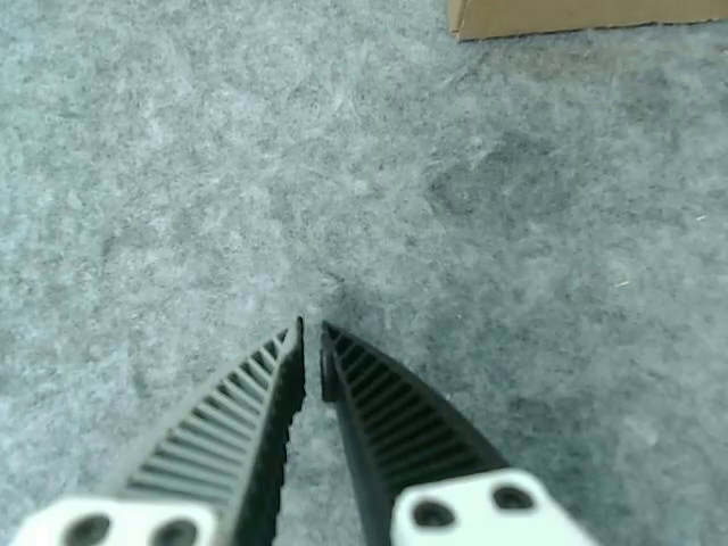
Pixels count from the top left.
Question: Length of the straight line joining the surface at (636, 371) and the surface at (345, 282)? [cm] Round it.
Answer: 10

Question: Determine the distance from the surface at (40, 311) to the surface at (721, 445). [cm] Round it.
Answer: 23

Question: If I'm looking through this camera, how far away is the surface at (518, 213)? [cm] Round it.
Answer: 18

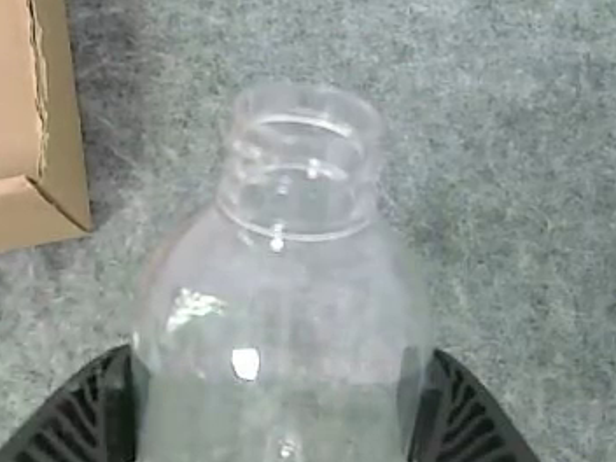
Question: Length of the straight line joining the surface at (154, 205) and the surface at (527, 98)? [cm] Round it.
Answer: 12

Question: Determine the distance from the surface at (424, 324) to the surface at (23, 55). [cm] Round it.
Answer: 16

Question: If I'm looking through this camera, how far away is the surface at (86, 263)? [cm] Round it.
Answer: 25

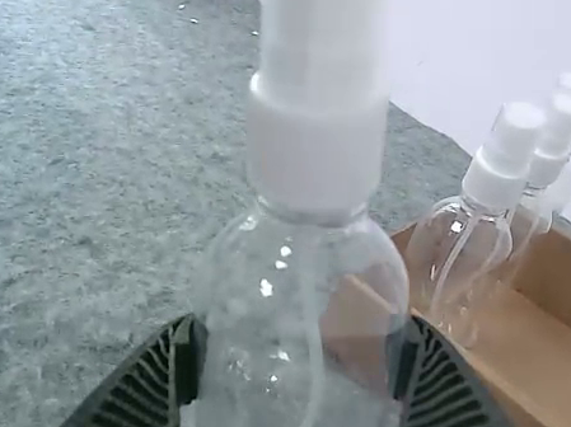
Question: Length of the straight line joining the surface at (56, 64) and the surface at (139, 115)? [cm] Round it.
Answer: 9

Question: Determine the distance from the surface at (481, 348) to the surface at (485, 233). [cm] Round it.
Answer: 9

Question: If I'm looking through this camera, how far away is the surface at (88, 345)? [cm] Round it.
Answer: 27

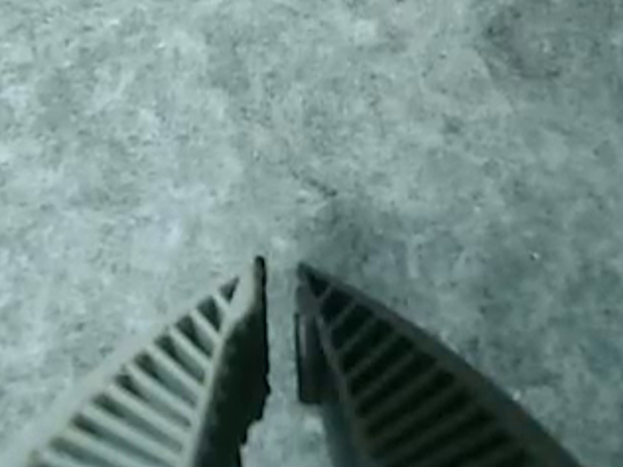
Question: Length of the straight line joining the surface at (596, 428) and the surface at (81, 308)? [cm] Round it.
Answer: 10

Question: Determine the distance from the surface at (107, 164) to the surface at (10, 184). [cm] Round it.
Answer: 2

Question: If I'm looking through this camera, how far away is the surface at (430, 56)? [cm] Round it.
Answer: 18

